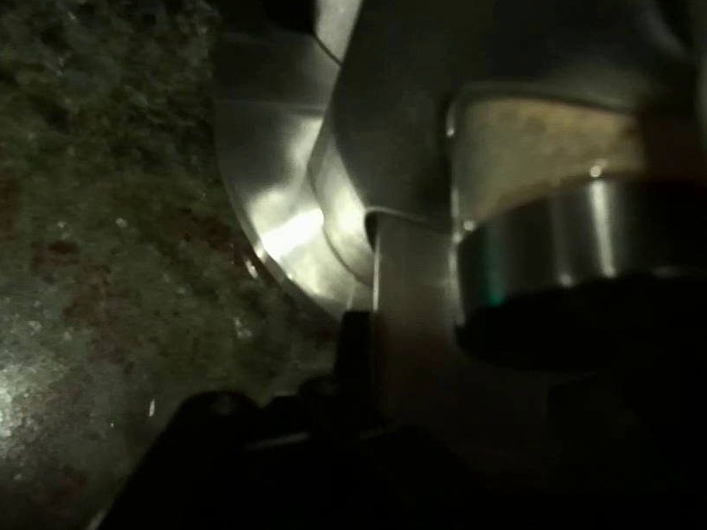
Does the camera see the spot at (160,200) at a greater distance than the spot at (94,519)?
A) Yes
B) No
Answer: A)
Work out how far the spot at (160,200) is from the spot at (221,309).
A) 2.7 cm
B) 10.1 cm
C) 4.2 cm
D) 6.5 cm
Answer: C)
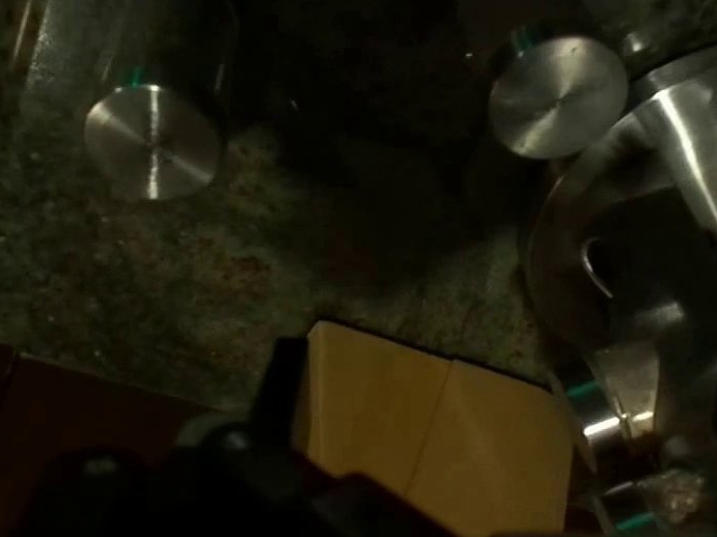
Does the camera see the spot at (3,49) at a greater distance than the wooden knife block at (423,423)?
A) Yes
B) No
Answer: B)
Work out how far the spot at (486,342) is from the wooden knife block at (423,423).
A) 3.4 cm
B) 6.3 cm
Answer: B)
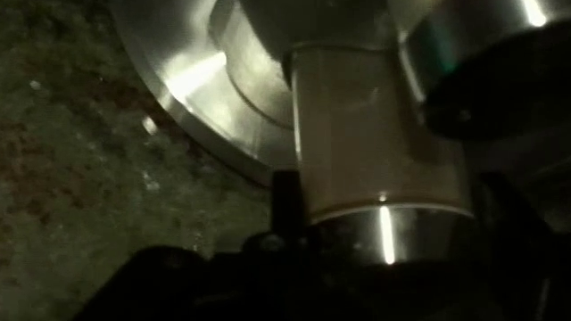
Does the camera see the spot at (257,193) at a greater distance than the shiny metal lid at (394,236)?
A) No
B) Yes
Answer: B)
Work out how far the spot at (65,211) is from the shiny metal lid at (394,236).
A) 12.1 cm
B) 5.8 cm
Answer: A)
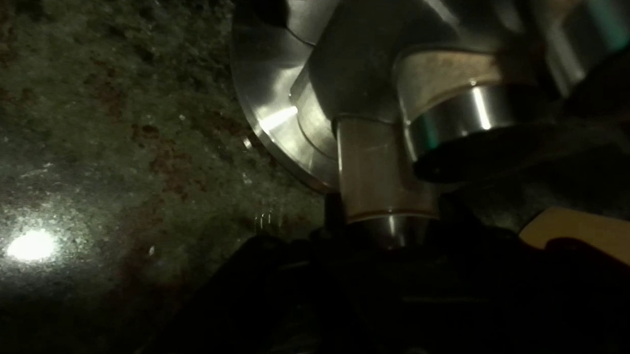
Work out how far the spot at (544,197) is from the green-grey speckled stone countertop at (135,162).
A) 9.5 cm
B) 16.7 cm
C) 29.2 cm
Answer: C)
